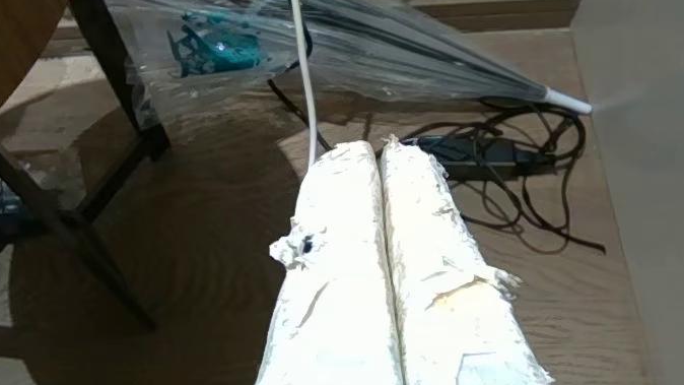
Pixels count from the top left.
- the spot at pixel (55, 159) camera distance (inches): 31.1
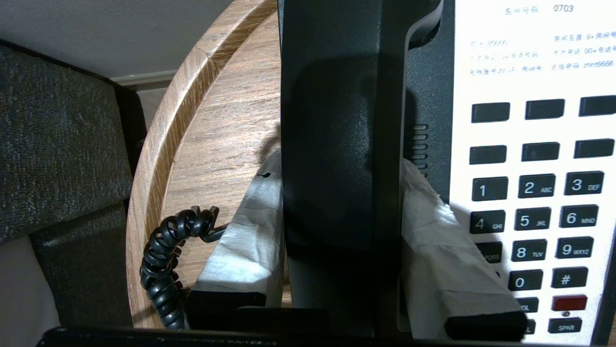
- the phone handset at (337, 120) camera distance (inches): 4.0
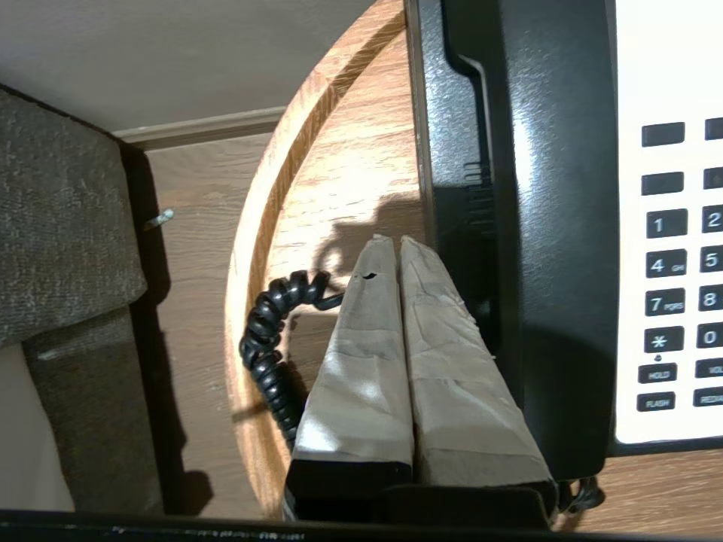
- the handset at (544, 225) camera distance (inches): 5.9
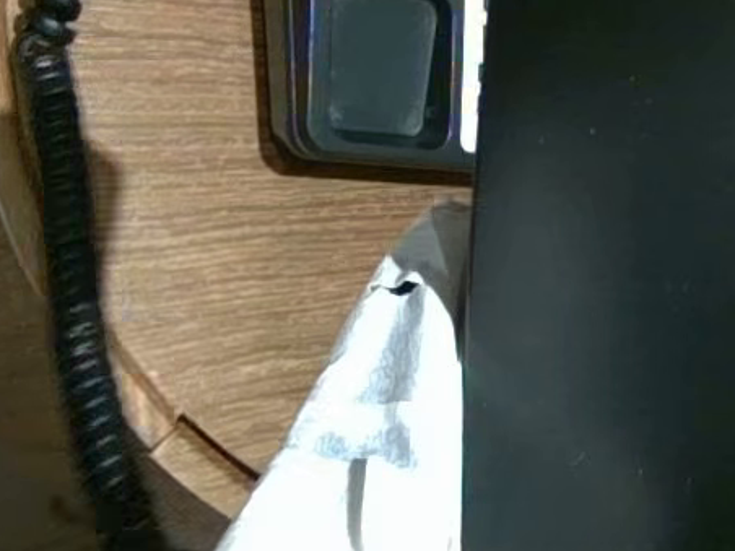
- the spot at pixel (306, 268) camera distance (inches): 15.6
